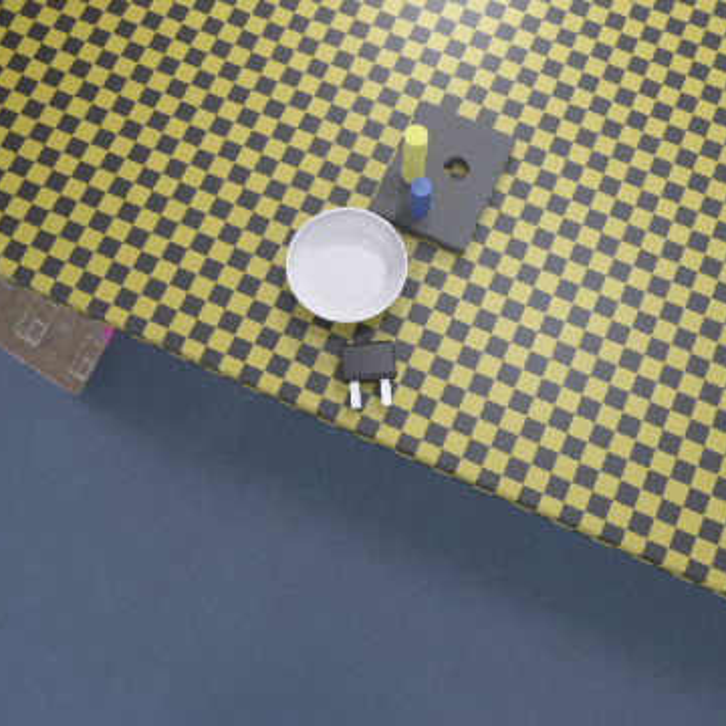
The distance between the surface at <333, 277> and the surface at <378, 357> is 75mm.
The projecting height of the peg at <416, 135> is 59mm.
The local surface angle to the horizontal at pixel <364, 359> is 0 degrees.
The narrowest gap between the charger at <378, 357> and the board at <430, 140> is 88mm.
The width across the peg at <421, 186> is 15mm.
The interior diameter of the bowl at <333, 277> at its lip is 85mm.
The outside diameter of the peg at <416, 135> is 16mm.
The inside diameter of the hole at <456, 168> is 20mm.
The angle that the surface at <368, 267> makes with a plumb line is 90 degrees.
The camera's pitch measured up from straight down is 15 degrees.
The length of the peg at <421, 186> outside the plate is 38mm.
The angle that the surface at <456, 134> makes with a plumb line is 90 degrees.
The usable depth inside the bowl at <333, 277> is 17mm.
